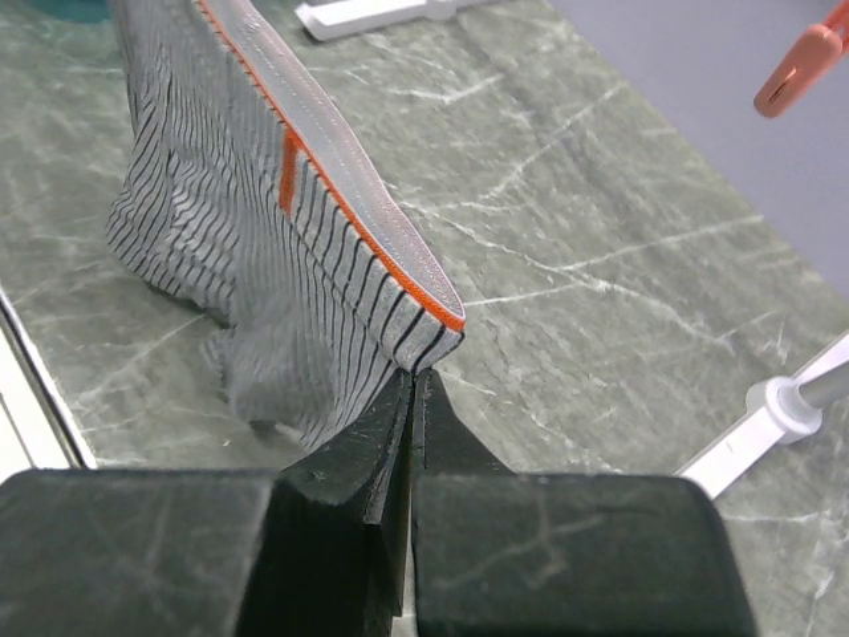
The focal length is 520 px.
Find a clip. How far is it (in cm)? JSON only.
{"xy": [820, 47], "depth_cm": 20.2}
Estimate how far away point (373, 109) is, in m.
0.537
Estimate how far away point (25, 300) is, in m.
0.366
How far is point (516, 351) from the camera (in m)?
0.452
